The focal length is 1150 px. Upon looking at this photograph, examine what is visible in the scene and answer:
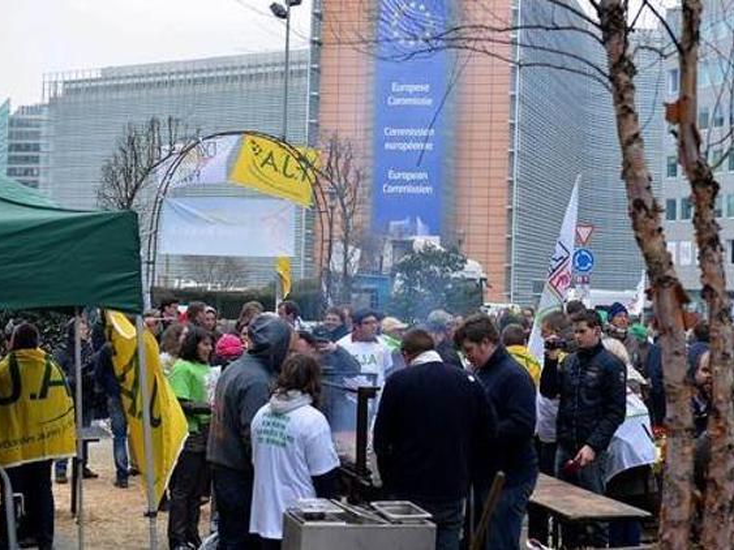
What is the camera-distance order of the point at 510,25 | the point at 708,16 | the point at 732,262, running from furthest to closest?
1. the point at 732,262
2. the point at 708,16
3. the point at 510,25

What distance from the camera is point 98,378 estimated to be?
38.1 feet

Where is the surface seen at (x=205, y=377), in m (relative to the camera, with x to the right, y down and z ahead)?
(-1.25, 0.79, 8.96)

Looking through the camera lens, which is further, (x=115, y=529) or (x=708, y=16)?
(x=115, y=529)

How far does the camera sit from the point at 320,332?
14082 mm

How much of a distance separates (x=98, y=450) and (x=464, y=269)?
93.2ft

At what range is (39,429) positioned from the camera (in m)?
8.34

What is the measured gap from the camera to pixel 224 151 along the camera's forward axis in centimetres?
1713

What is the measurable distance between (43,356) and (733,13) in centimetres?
544

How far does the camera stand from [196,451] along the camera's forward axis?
8.72 m

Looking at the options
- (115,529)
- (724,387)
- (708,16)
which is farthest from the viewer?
(115,529)

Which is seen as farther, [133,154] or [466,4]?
[133,154]

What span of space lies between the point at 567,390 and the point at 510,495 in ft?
4.86

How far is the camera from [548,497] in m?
7.21

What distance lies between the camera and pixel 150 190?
157 ft

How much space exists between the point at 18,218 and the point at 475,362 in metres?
2.82

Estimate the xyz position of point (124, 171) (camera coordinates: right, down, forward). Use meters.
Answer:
(-8.07, -3.46, 38.58)

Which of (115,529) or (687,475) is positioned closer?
(687,475)

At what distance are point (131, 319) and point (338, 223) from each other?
41056 millimetres

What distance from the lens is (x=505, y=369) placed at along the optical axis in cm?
696

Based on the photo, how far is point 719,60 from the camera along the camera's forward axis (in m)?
5.02

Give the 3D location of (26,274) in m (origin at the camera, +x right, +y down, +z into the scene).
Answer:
(-1.79, 0.00, 6.12)

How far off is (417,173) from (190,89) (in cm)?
2442
